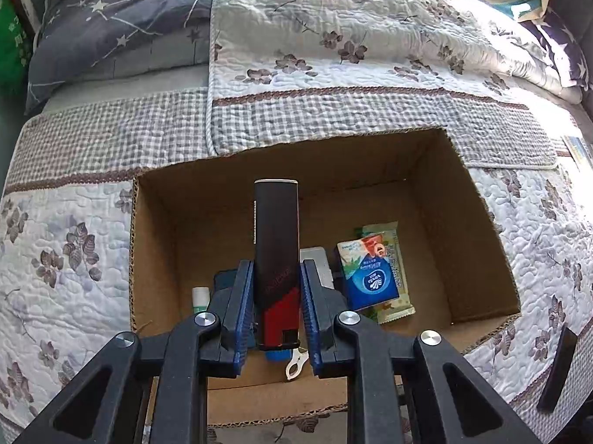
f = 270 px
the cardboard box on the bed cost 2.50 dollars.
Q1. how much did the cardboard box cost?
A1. the cardboard box cost 2.50 dollars.

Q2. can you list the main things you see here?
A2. gripper, slim two-tone case, cardboard box, small packets, quilt, pillow

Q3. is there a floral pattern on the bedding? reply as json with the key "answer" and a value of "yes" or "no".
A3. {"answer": "yes"}

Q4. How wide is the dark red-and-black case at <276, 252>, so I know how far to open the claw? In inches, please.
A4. 0.7

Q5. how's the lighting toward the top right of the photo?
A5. very bright, a bit washed out

